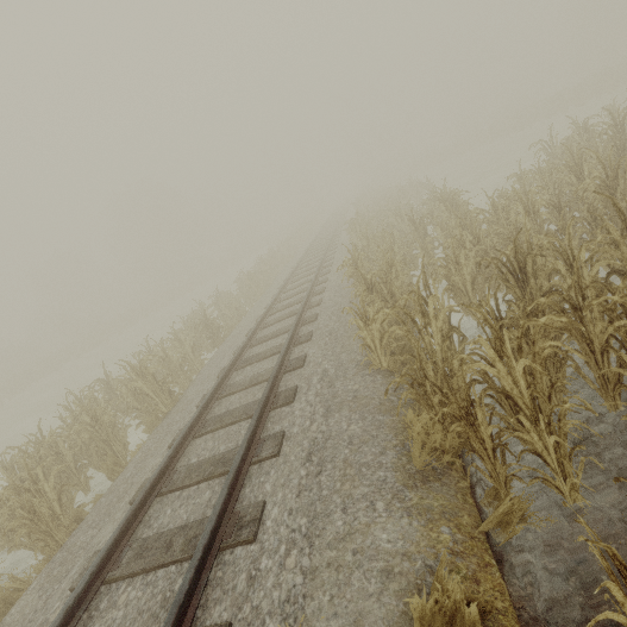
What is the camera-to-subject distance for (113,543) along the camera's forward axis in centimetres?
460

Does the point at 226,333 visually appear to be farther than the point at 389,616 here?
Yes

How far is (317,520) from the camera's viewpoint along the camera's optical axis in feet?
13.0

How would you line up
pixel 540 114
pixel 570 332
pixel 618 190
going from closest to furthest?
1. pixel 570 332
2. pixel 618 190
3. pixel 540 114

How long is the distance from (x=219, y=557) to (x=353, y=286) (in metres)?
6.93

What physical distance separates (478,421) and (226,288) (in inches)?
1339

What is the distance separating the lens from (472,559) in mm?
3339

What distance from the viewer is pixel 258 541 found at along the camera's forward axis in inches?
152

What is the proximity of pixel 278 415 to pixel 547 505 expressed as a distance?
3.60 m

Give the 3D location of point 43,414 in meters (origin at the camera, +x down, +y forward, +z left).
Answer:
(5.80, 21.82, 15.58)

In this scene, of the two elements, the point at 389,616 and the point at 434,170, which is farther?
the point at 434,170

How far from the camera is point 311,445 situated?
5042 millimetres

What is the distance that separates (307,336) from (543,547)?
5858 mm

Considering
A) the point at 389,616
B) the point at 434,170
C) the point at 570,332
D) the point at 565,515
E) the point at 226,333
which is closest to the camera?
the point at 389,616

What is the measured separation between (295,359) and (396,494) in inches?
159

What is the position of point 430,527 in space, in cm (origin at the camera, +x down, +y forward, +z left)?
(192, 354, -104)

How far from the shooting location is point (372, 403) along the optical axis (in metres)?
5.43

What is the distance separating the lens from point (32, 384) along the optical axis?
3318 cm

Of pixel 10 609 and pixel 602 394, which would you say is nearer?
pixel 602 394

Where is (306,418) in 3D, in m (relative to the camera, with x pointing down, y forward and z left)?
(1.52, 5.61, 0.11)

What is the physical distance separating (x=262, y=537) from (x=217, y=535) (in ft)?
1.78

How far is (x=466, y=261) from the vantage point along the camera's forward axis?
7.23 m

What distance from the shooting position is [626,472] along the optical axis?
11.8 feet
